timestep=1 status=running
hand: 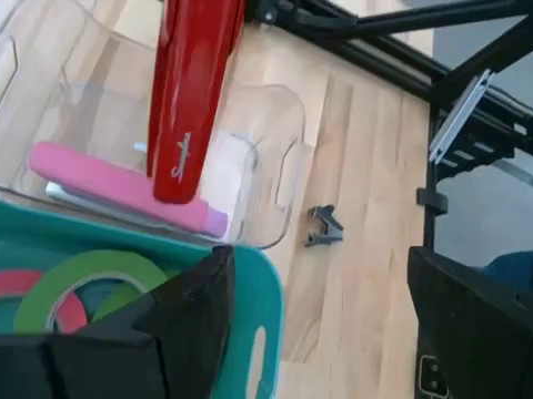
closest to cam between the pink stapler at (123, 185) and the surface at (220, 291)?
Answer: The nearer one is the surface at (220, 291).
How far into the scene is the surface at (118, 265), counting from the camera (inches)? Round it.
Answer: It's 12 in away.
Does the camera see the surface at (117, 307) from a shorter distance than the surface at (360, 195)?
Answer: Yes
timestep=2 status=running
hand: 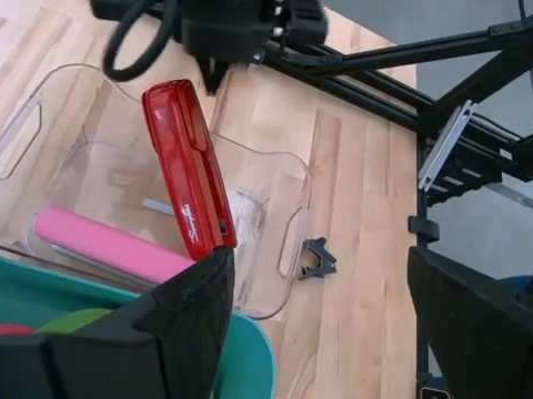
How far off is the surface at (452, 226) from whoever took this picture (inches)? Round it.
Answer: I'd say 65 in.
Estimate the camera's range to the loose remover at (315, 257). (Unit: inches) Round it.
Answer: 18 in.
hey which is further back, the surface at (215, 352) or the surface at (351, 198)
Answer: I'd go with the surface at (351, 198).
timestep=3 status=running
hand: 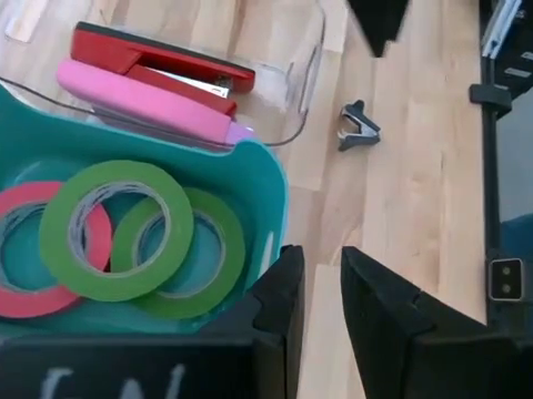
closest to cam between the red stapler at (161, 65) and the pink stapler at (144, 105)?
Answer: Going with the pink stapler.
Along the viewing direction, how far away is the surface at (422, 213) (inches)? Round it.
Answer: Depth: 15 in.
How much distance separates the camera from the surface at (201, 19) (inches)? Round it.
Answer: The depth is 17 in.
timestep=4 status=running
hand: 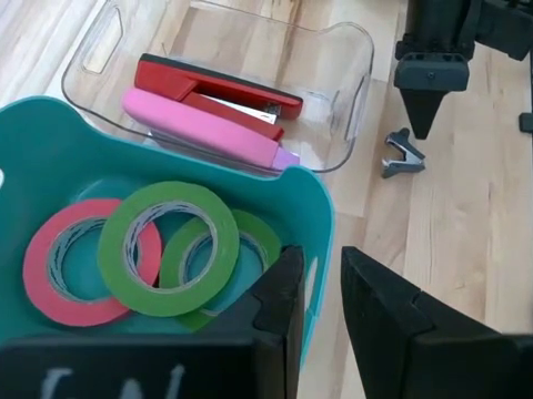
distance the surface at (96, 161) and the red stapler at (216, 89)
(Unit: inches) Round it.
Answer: Somewhere around 6 in.
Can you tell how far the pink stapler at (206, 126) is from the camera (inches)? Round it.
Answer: It's roughly 13 in from the lens.
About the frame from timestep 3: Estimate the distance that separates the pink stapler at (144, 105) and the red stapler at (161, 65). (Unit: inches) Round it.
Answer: Around 3 in.
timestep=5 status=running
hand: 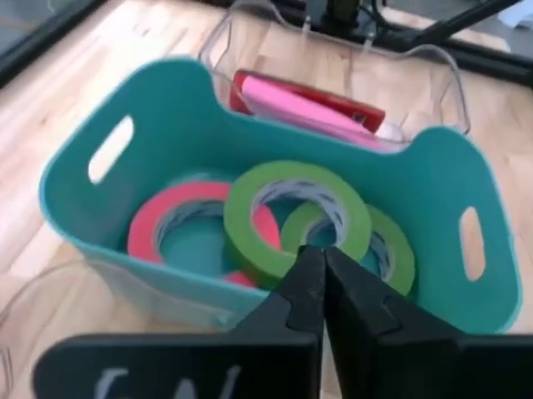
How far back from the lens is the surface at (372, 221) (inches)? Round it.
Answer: Somewhere near 13 in.
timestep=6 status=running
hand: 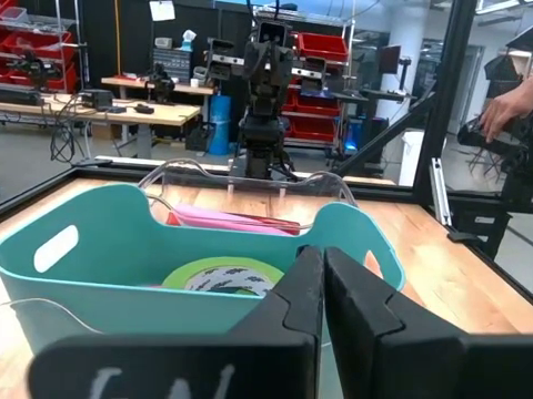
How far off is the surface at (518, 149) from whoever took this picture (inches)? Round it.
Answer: It's roughly 30 in from the lens.
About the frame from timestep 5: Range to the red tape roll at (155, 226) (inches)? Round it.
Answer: 11 in from the camera.
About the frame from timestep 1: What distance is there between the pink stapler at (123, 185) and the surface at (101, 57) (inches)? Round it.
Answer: I get 7 in.
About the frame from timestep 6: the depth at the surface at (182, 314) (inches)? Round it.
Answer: I'd estimate 8 in.
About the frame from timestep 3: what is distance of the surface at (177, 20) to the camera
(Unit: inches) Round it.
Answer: 17 in from the camera.
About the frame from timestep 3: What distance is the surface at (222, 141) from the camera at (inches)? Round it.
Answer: Looks like 13 in.
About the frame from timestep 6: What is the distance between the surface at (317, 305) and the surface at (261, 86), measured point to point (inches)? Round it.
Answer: Looks like 22 in.
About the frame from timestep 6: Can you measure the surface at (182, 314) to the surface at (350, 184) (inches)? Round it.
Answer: roughly 25 in
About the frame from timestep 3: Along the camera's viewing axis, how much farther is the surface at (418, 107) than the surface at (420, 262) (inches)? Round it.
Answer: About 2 in.
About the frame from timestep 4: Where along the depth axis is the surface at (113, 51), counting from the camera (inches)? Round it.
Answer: I'd estimate 18 in.
